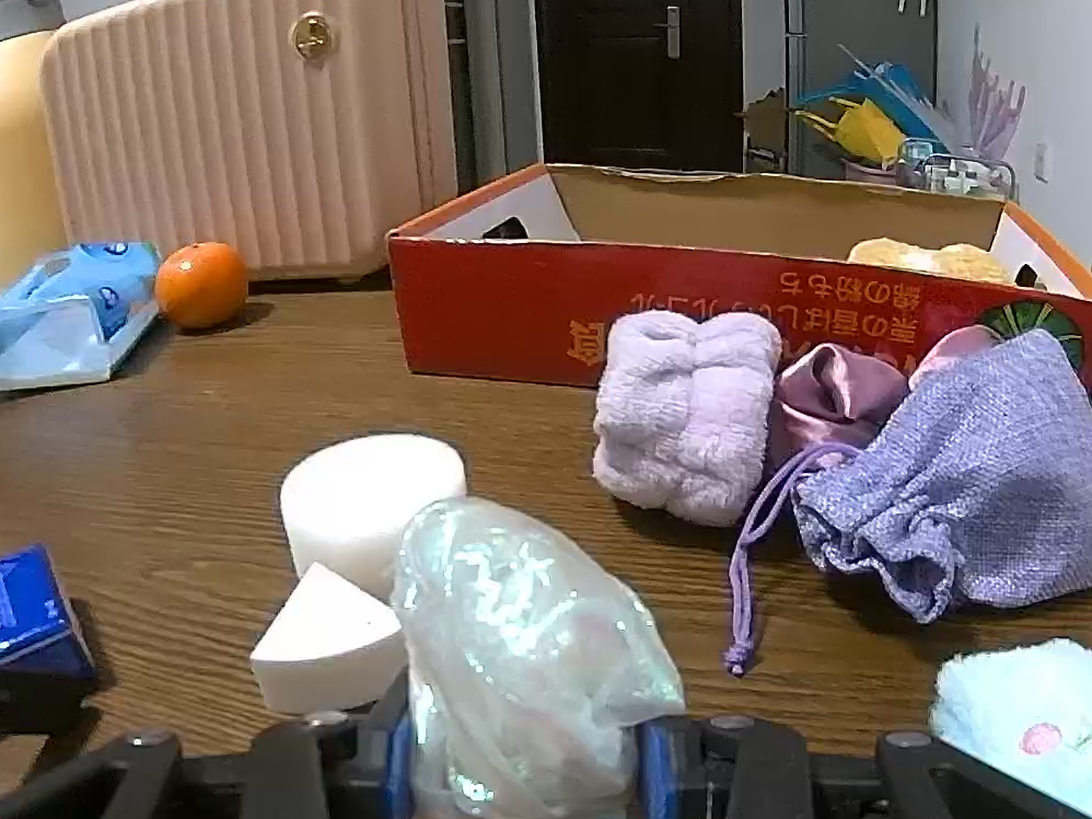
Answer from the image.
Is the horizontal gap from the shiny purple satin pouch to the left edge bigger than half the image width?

yes

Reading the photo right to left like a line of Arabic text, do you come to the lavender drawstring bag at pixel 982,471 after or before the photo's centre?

before

